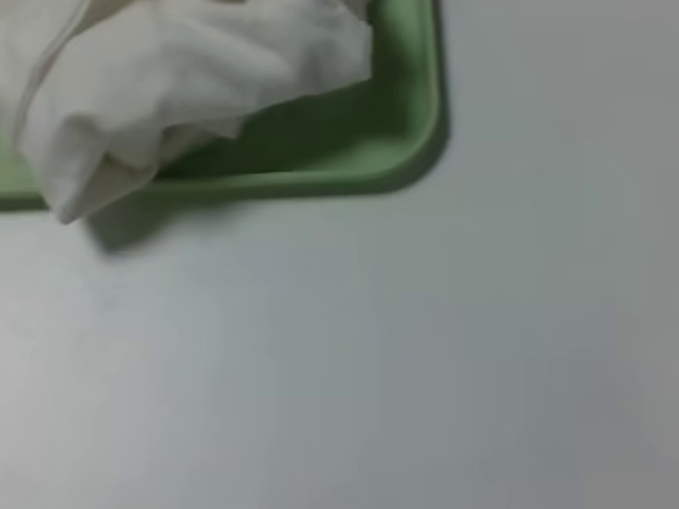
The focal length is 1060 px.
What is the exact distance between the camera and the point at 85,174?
400 mm

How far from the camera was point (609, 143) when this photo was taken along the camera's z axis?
1.463 feet

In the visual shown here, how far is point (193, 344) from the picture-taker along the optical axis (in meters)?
0.42

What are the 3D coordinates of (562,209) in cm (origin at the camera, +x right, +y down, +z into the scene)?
(9.2, -1.8, 43.8)

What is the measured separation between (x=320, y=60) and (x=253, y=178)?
6.0 centimetres

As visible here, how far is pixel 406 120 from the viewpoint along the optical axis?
1.470ft

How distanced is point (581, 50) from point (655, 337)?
12.9 cm

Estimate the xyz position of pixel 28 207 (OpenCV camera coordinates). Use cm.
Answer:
(-12.8, -1.9, 44.5)

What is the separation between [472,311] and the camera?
0.43 metres

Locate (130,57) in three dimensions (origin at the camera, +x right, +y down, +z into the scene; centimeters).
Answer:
(-7.5, -7.1, 38.3)

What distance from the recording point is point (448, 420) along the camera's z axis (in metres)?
0.41

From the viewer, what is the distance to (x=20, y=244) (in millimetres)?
440

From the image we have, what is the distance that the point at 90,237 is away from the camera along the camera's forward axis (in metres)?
0.44

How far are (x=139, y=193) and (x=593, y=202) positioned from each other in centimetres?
18.8

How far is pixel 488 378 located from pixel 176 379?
0.400ft

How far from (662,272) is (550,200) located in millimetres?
53

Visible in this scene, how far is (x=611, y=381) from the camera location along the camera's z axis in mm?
417

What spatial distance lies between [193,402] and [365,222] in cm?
10.0
